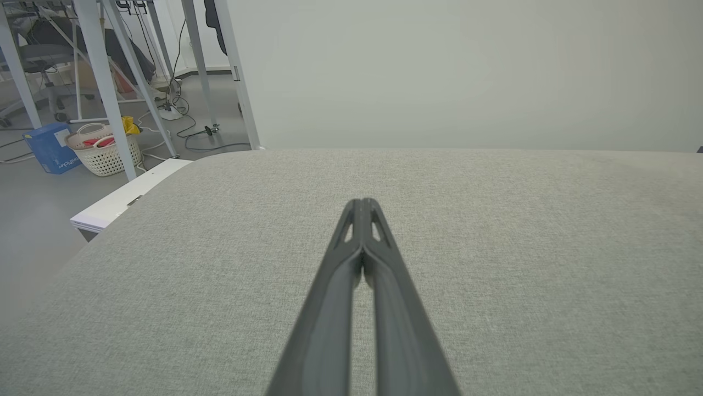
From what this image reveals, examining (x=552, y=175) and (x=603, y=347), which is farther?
(x=552, y=175)

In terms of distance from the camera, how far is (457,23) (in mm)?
530

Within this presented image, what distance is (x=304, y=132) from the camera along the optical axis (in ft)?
2.36

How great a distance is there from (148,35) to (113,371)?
2704 mm

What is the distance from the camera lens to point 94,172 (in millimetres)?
1200

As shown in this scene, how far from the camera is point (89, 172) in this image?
4.148 ft

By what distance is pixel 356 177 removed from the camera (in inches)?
14.50

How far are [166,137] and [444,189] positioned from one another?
1374 mm

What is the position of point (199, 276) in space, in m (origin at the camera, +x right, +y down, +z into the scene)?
(-0.142, 0.082, 0.249)

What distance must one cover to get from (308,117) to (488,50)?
43.3 cm

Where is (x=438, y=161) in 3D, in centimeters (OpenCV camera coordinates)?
(13.3, -4.2, 40.8)

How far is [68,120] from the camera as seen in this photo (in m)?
1.79

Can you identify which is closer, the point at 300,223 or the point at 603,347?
the point at 603,347

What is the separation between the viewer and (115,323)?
0.702 feet

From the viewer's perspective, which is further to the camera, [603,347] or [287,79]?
[287,79]

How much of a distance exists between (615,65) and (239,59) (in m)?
0.82

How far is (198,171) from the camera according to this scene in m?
0.43
